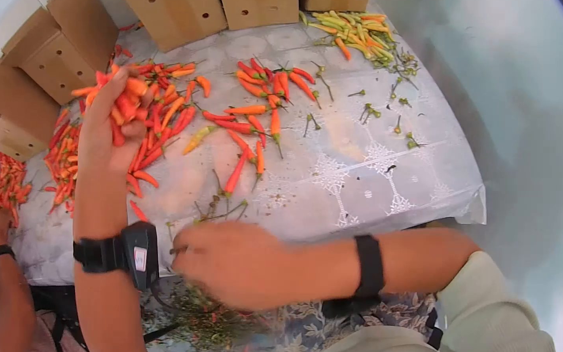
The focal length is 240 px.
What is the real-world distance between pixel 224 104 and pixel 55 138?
0.406 m

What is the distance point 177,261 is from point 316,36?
465 millimetres

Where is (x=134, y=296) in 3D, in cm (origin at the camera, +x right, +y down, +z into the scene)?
(-15.6, 12.6, 20.3)

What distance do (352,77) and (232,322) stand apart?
97.8 cm

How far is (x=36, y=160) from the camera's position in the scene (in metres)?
0.345

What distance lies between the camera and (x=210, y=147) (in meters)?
0.349

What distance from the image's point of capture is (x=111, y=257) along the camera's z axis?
191 mm

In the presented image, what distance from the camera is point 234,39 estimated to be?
0.440 metres

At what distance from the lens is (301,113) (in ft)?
1.194

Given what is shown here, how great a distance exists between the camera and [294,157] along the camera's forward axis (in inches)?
13.23

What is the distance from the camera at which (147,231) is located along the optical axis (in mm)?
202

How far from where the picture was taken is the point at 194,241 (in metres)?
0.202

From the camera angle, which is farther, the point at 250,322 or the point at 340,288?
the point at 250,322

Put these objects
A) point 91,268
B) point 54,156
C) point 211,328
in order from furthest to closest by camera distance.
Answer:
point 211,328 > point 54,156 > point 91,268

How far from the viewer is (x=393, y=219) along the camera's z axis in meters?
0.307

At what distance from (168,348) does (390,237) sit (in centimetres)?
113.1

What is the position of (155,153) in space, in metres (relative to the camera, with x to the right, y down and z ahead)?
(-0.192, -0.039, 0.338)

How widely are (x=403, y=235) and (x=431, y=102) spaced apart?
29.9cm

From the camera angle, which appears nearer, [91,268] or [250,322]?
[91,268]

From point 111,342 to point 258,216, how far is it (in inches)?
9.26

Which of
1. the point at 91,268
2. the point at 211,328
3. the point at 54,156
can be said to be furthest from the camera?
the point at 211,328

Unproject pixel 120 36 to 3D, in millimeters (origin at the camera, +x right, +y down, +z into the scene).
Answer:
(-447, -438, 515)
